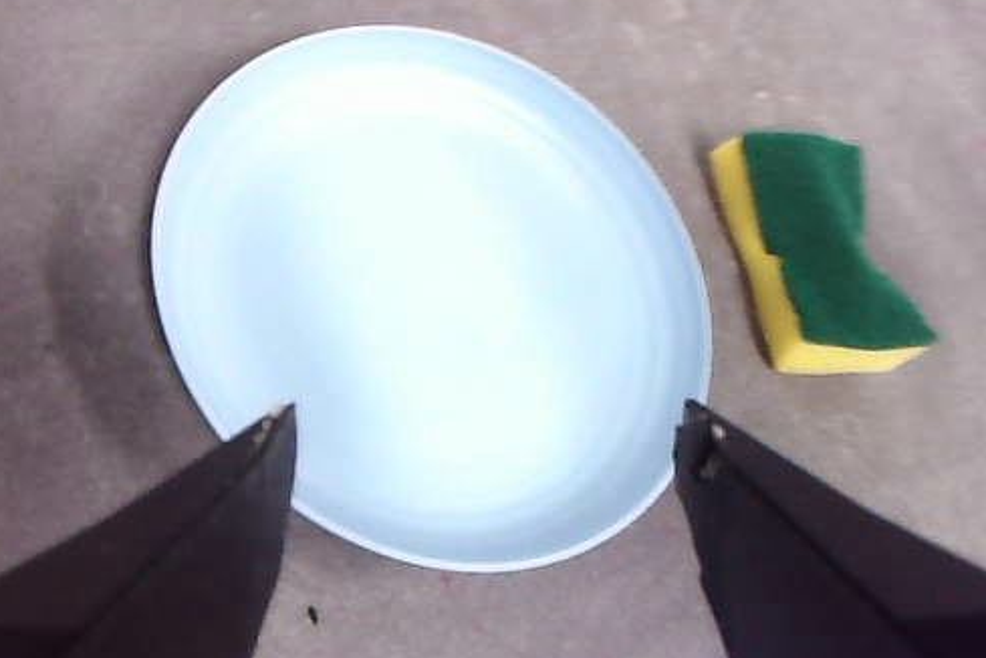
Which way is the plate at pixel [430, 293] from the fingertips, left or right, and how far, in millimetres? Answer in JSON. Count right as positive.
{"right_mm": -21}
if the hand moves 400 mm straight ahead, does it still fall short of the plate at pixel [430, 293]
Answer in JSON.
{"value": false}
